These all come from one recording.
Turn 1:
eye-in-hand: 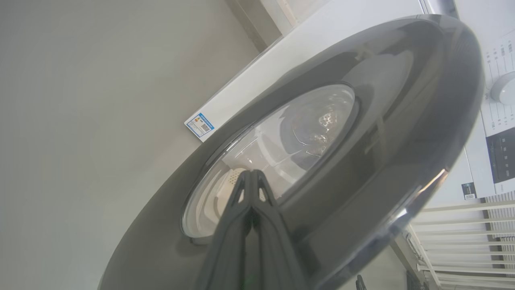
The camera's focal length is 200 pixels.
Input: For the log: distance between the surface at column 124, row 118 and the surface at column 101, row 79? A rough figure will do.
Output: ~13 cm
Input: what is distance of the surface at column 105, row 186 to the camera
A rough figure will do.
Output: ~51 cm
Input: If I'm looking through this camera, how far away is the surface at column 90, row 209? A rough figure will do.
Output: ~47 cm
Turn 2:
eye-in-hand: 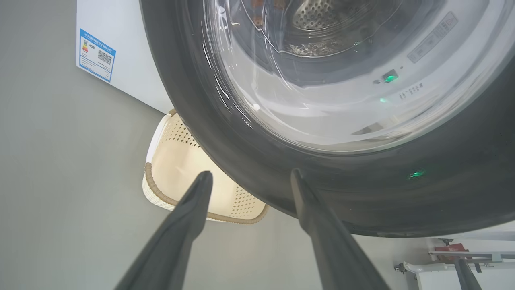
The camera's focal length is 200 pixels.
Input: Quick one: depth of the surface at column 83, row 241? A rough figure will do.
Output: ~33 cm
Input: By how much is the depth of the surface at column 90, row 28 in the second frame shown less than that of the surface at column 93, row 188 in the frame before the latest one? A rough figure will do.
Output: 15 cm
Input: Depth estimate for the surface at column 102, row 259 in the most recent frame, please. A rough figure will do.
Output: ~34 cm
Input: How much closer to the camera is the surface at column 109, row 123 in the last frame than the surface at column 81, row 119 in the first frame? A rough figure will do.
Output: 7 cm
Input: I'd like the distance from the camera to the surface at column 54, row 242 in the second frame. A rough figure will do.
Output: ~31 cm
